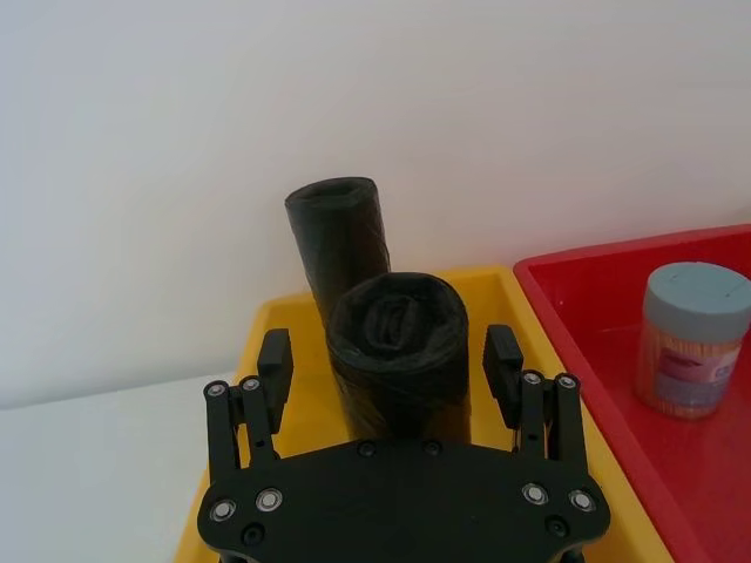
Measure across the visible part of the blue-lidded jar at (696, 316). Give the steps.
True size ≈ 9.6 cm
Endpoints: (687, 418), (701, 261)
Size in pixels = √((701 − 687)² + (418 − 261)²) = 158 px
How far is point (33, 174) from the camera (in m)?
0.321
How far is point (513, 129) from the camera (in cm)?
31.3
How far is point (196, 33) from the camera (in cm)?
28.0
